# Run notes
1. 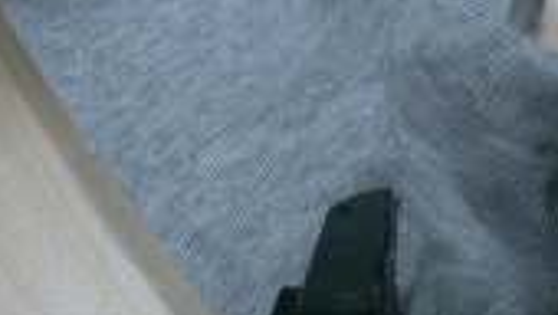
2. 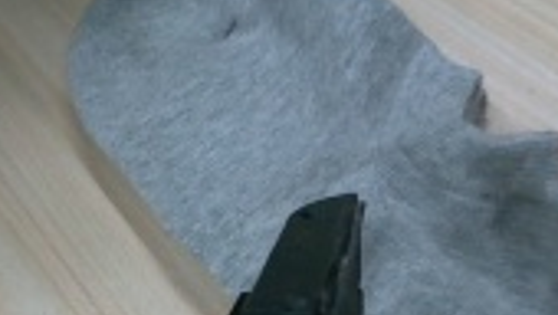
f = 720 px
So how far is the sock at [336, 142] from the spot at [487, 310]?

Around 59 millimeters.

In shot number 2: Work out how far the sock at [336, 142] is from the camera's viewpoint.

Around 176 millimeters.

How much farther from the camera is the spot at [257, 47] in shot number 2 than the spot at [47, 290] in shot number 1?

68 millimeters.

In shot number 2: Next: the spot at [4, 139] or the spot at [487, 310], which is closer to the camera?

The spot at [487, 310].

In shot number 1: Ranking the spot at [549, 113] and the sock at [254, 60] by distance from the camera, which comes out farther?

The sock at [254, 60].

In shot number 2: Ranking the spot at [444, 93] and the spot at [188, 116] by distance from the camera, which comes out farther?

The spot at [188, 116].

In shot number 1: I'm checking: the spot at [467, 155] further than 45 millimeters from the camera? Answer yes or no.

Yes.

